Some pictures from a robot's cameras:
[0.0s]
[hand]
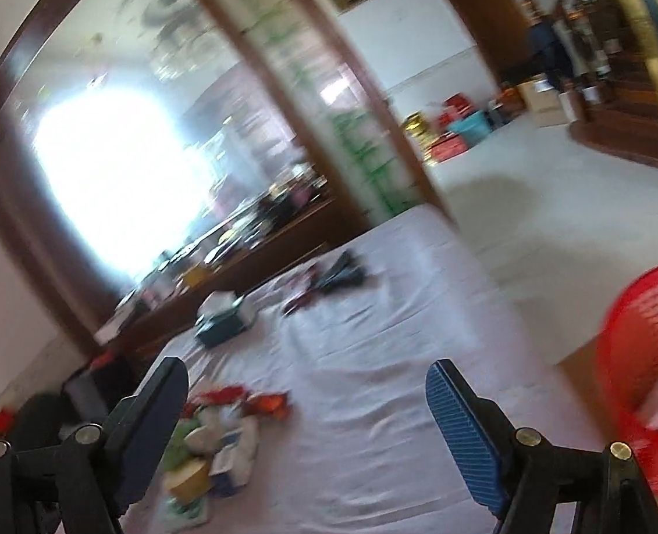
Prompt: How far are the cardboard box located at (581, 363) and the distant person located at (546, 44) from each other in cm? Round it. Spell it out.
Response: two hundred seventy-four centimetres

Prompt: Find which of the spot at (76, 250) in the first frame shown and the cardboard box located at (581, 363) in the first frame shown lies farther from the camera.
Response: the spot at (76, 250) in the first frame shown

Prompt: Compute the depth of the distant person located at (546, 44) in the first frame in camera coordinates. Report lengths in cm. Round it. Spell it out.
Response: one hundred ninety centimetres

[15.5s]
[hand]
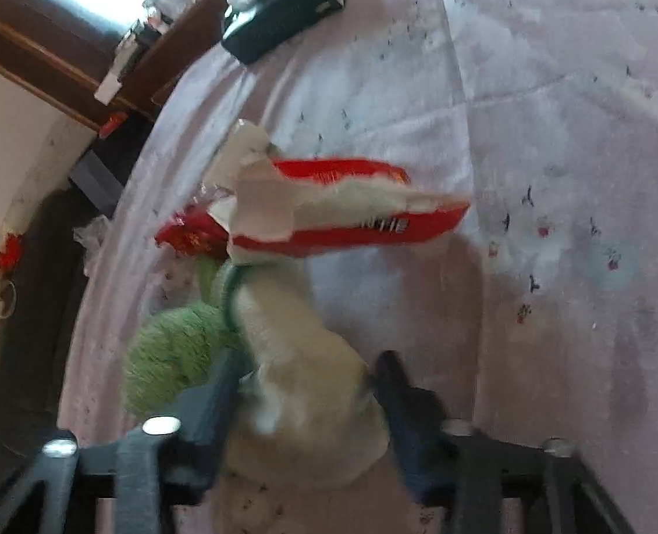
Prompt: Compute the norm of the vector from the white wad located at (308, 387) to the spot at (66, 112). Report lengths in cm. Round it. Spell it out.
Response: one hundred fifty-five centimetres

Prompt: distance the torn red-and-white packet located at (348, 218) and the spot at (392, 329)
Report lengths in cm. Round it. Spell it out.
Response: six centimetres

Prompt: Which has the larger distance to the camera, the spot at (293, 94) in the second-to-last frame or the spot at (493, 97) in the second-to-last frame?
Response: the spot at (493, 97) in the second-to-last frame

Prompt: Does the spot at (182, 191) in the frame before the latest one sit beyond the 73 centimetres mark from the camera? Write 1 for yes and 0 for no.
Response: 1

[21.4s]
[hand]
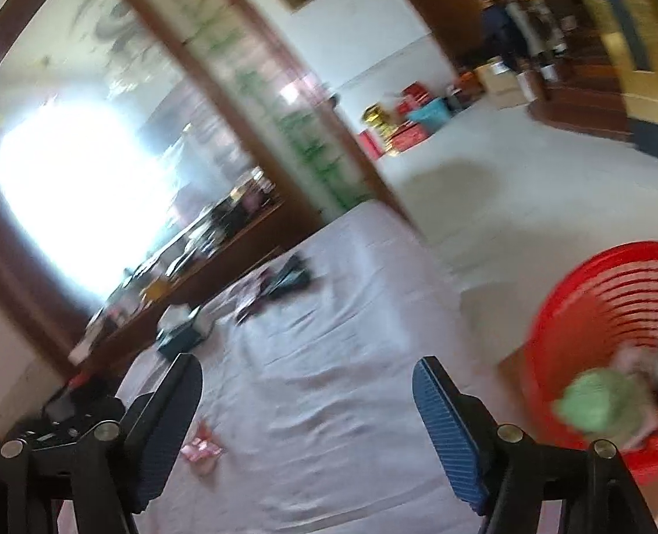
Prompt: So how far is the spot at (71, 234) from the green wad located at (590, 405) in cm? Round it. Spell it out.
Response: one hundred ninety-seven centimetres

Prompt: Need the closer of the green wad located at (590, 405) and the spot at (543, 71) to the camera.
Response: the green wad located at (590, 405)

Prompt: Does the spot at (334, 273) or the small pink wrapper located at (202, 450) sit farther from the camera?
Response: the spot at (334, 273)

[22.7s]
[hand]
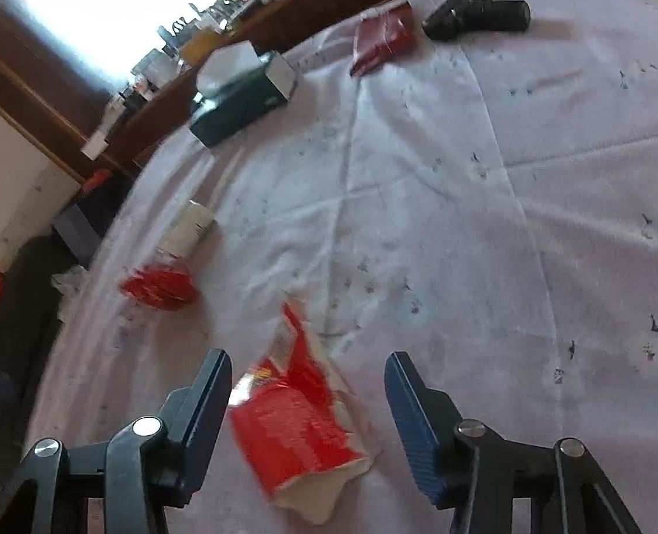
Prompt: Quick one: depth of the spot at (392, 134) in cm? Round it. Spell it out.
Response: twenty-five centimetres

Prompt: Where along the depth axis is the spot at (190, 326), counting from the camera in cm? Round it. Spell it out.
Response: twenty-six centimetres

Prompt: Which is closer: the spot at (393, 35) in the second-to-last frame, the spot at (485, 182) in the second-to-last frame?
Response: the spot at (485, 182) in the second-to-last frame

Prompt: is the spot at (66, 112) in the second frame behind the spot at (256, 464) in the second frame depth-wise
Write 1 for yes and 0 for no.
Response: 1

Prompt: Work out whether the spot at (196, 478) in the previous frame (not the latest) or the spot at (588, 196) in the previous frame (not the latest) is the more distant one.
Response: the spot at (588, 196) in the previous frame (not the latest)

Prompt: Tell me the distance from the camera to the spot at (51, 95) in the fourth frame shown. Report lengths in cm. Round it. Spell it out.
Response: eighty-nine centimetres

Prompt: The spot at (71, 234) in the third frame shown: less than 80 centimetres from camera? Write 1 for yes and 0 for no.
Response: 0

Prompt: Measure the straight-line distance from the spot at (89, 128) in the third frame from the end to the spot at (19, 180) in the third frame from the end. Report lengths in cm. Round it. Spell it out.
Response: thirty-eight centimetres

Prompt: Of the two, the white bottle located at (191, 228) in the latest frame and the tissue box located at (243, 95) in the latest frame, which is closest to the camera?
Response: the white bottle

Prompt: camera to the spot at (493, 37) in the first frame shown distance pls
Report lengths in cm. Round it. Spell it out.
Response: three hundred sixty-two centimetres

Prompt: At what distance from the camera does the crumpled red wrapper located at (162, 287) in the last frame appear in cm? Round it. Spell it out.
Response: twenty-six centimetres

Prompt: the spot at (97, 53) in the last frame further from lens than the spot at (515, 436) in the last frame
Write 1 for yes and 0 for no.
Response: 1

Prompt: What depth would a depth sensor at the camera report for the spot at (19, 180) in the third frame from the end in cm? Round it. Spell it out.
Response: one hundred centimetres

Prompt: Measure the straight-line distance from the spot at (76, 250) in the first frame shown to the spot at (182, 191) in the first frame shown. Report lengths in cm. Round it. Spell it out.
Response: sixty-two centimetres

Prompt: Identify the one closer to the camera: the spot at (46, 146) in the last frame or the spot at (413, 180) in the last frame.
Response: the spot at (413, 180) in the last frame

